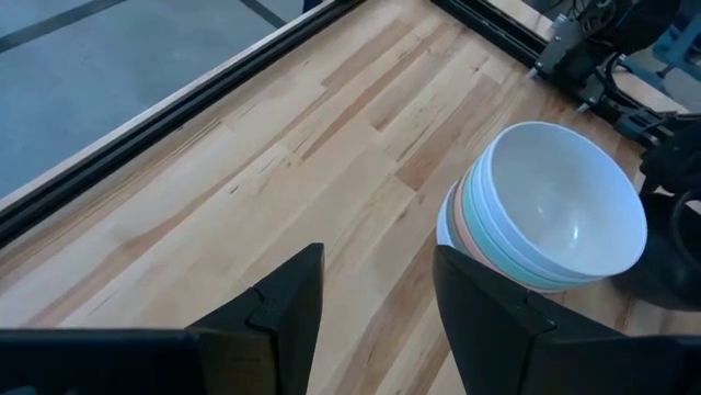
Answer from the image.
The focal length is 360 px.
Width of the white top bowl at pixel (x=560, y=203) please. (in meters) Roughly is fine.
0.15 meters
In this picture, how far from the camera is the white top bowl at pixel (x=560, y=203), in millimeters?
351 millimeters
